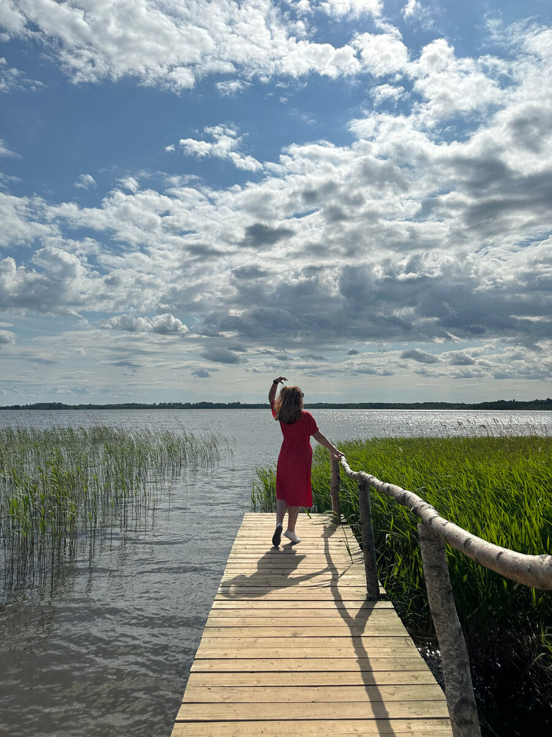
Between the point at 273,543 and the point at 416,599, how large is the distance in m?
1.85

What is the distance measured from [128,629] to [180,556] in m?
2.89

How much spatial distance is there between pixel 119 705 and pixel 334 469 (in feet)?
13.9

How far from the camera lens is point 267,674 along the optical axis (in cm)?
299

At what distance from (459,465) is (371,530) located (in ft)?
15.2

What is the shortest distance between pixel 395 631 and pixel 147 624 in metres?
3.56

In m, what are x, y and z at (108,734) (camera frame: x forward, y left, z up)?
(3.88, 1.40, -3.06)

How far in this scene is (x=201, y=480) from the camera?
17.0 metres

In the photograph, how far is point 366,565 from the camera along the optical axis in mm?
4371

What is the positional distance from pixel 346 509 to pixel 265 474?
4810 mm

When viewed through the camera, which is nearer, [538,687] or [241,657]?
[241,657]

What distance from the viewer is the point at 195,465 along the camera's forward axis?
20.4m

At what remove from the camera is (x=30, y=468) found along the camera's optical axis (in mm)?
16094

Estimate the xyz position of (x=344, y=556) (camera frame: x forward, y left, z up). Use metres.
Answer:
(5.66, -0.83, -2.28)

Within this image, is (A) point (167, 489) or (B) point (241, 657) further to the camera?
(A) point (167, 489)

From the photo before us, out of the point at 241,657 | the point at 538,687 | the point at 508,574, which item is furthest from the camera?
the point at 538,687

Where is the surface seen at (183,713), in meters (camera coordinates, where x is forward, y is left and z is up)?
(2.59, 0.51, -1.92)

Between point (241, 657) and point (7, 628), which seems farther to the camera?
point (7, 628)

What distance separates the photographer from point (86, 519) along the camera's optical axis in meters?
10.6

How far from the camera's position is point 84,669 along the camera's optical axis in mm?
4824

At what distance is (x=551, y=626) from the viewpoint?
372cm

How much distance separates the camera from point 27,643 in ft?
17.4

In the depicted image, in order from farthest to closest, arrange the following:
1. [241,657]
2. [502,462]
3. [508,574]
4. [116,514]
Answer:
[116,514]
[502,462]
[241,657]
[508,574]
